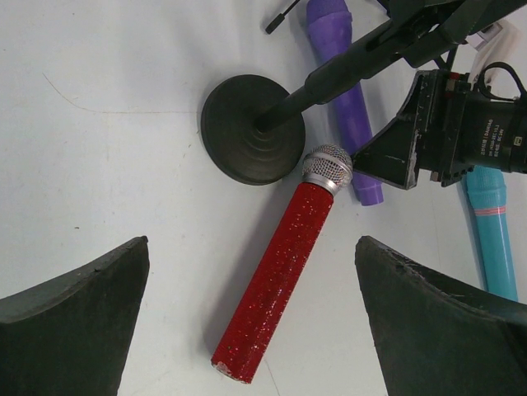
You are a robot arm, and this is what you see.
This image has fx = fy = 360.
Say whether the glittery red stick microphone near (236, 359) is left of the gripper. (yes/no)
yes
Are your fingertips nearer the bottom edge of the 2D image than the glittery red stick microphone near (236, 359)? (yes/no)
no
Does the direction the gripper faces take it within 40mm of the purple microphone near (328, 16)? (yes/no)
no
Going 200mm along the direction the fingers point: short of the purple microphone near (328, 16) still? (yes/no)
yes
